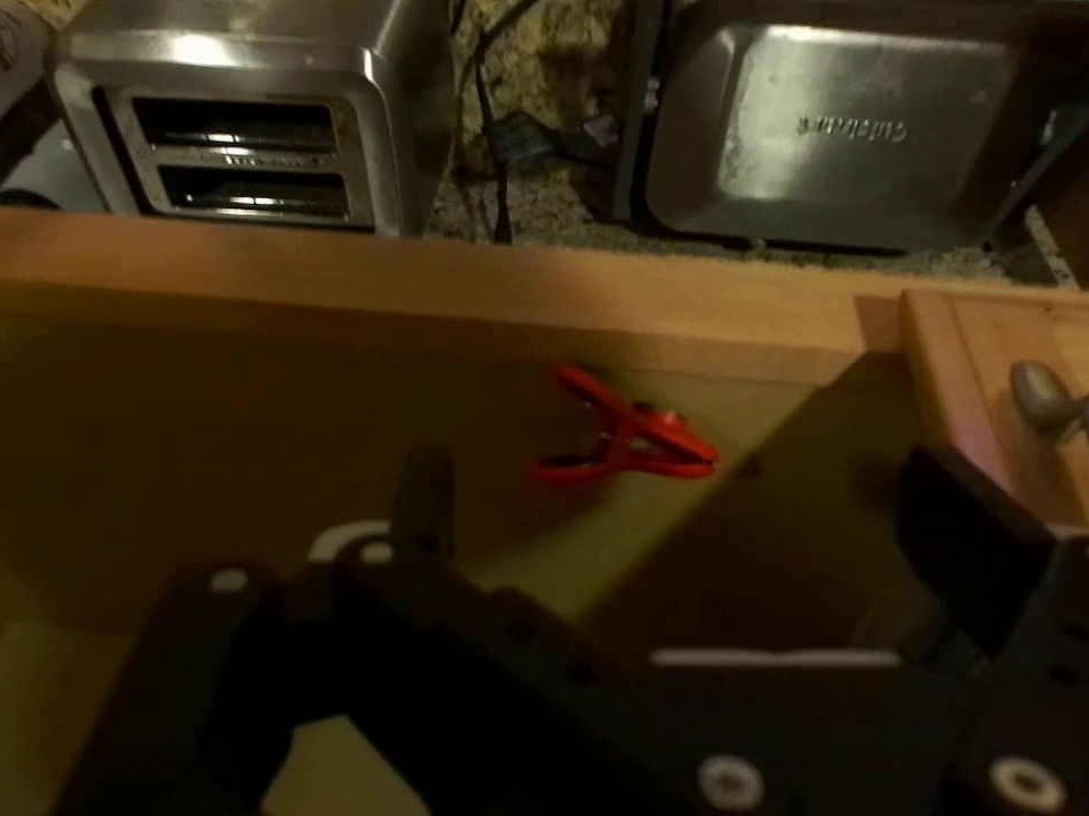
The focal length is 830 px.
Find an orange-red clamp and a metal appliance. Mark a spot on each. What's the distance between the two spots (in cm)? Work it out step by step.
Orange-red clamp: pixel (680, 457), depth ≈ 30.9 cm
Metal appliance: pixel (255, 109), depth ≈ 60.5 cm
Difference across the image ≈ 34.6 cm
Depth difference = 60.5 - 30.9 = 29.6 cm
Total distance = √(difference across the image² + depth difference²) = √(34.6² + 29.6²) = 45.5 cm
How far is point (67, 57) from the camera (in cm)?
57.7
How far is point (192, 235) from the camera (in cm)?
31.0
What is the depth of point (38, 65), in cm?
73.5
